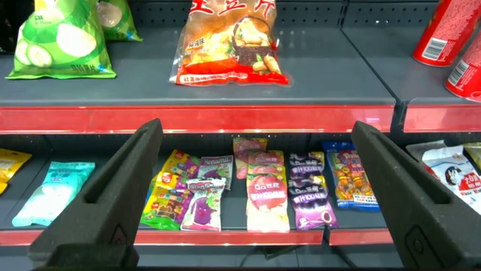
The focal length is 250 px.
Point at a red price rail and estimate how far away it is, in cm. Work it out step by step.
Location: (195, 119)
Opposite edges: (196, 106), (196, 132)
Span in pixels = 132 - 106 = 26 px
True span ≈ 3.8 cm
Distance from the camera = focal length × true span / span in pixels = 250 × 3.8 / 26 = 36.5 cm
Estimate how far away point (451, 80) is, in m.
0.372
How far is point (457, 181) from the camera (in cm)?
71.0
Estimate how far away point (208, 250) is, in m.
0.952
